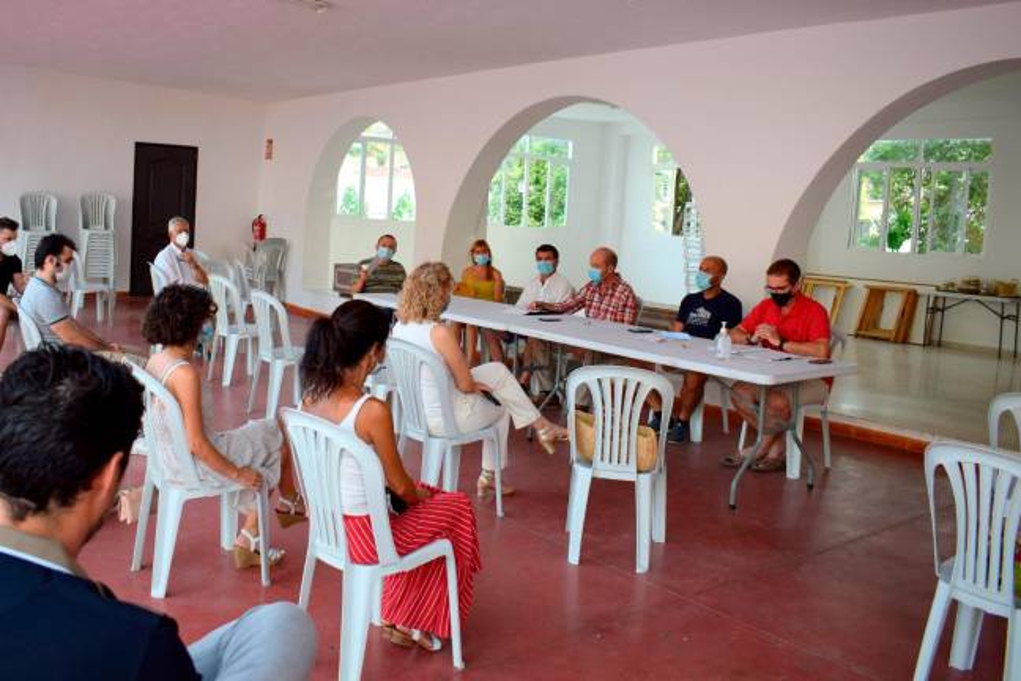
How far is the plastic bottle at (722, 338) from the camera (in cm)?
510.7
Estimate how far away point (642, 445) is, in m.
4.08
